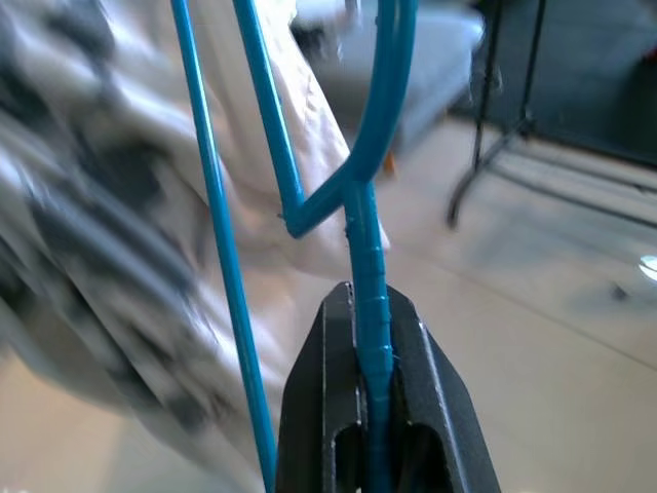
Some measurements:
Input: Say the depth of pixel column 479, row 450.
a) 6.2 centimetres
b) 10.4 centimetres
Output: a) 6.2 centimetres
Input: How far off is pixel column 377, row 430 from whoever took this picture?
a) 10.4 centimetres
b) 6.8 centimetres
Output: b) 6.8 centimetres
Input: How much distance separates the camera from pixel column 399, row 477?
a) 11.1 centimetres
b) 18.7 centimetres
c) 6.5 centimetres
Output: c) 6.5 centimetres
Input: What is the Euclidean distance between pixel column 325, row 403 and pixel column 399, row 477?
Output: 1.7 centimetres
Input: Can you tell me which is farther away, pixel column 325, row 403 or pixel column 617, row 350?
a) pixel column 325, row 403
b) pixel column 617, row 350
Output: b) pixel column 617, row 350
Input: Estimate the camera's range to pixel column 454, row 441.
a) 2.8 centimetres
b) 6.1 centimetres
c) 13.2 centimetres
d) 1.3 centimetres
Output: b) 6.1 centimetres
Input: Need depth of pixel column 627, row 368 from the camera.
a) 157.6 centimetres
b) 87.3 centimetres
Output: b) 87.3 centimetres
